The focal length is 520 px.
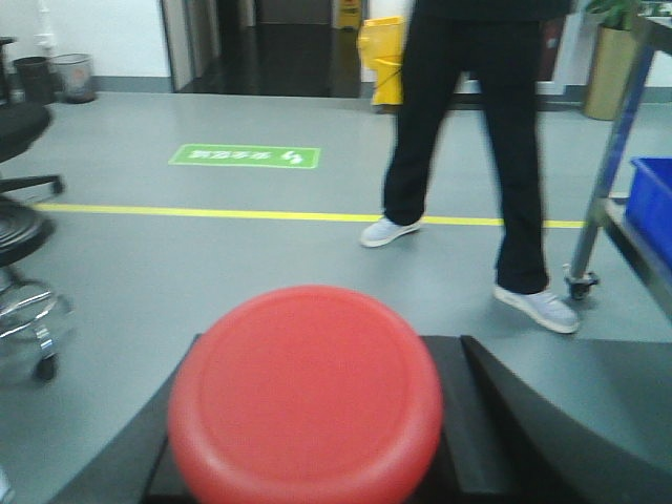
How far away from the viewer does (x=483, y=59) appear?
4.244 ft

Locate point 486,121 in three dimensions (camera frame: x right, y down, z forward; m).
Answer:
(0.404, -0.299, 1.377)

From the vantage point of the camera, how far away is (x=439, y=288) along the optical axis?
175.1cm

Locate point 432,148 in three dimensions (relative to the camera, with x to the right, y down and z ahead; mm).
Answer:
(314, -275, 1663)

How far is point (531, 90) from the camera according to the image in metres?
1.306

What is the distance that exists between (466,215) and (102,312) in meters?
1.421

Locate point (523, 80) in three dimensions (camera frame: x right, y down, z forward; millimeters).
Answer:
(467, -380, 1286)

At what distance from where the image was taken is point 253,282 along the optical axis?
1.774 m

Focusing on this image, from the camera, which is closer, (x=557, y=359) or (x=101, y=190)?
(x=557, y=359)

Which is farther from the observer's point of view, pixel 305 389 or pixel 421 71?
pixel 421 71

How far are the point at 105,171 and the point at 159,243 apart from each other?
31.80 inches

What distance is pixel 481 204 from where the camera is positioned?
2.250 m

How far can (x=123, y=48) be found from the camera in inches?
137.89

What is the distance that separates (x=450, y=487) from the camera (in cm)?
6.9

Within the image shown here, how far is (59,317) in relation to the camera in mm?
1603

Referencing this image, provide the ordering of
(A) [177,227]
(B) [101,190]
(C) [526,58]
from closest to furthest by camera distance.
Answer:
1. (C) [526,58]
2. (A) [177,227]
3. (B) [101,190]

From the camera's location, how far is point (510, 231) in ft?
4.907

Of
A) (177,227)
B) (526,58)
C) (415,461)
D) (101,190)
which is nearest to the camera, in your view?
(415,461)

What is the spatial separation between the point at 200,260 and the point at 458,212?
1072 mm

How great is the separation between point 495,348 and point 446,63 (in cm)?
81.9

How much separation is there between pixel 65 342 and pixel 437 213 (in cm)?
144.1

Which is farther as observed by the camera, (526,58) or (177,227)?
(177,227)

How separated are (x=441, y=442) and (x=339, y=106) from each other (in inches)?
132.58
